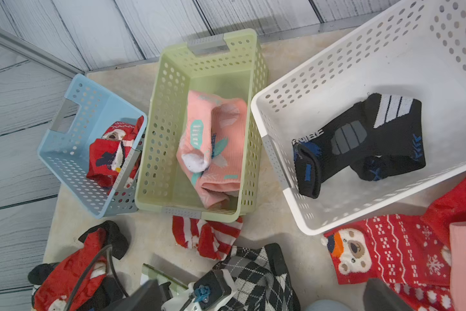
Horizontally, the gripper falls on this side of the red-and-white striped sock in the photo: right
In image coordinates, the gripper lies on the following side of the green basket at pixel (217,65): right.
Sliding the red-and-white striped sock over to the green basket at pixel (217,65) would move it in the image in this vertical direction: up.
